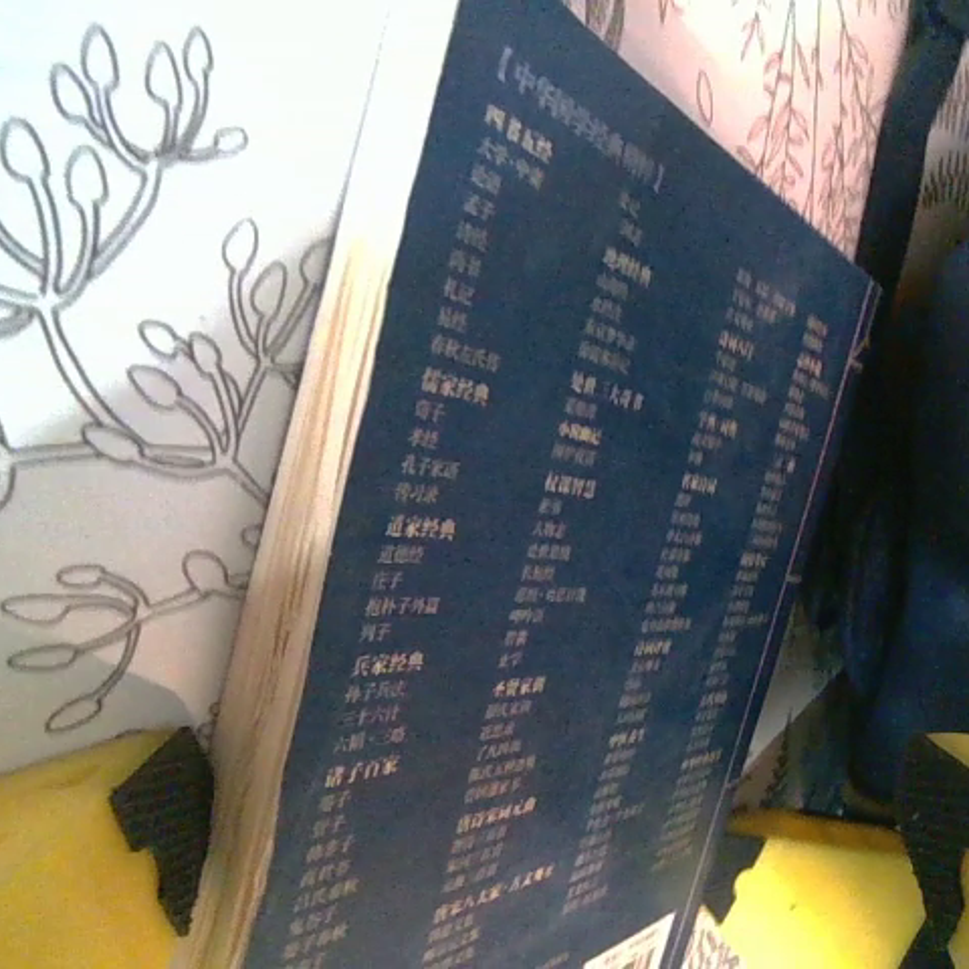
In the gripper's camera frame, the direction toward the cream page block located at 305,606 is up.
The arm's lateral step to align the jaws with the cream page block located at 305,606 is one inch to the left.
